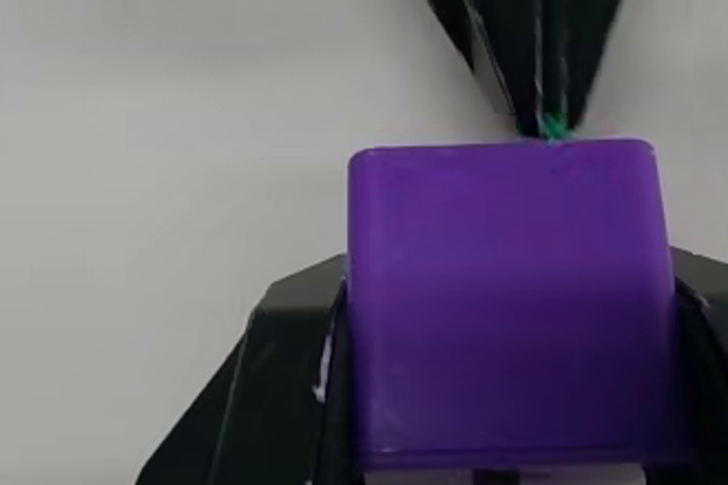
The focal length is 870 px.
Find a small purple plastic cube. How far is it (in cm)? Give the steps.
Location: (507, 304)
Edges: (350, 315), (673, 297)
Apparent span = √((673 - 350)² + (315 - 297)²) = 324 px
Real span ≈ 2.8 cm
Distance = focal length · real span / apparent span = 870 · 2.8 / 324 = 7.5 cm
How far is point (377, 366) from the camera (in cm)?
7.5
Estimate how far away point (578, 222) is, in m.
0.08
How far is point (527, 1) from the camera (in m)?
0.09
